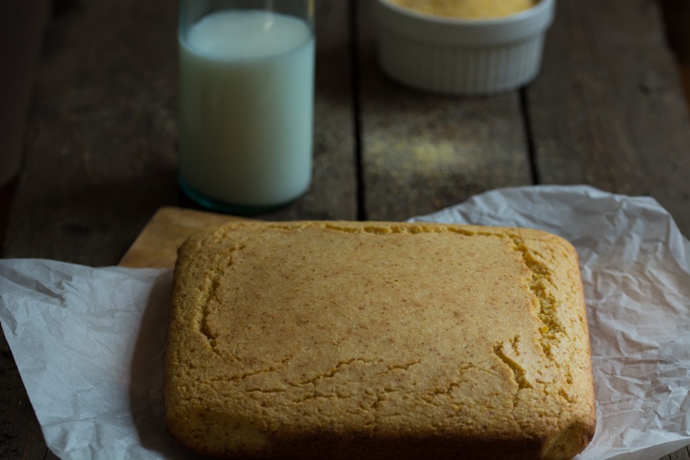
The white milk is at a depth of 69.0 centimetres.
By my estimate, pixel (531, 108) is 83.3 centimetres from the camera.
Between pixel (531, 108) and the white milk at (247, 107), the distance is 22.1 centimetres.
